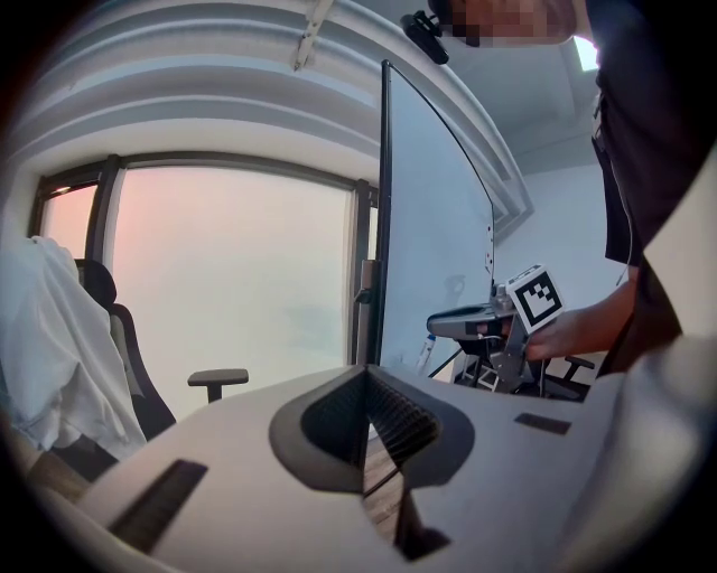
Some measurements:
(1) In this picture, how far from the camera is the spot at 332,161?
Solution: 878 mm.
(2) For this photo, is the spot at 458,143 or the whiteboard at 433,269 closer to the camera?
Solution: The whiteboard at 433,269.
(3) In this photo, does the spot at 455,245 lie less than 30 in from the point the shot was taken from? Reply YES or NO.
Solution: YES.
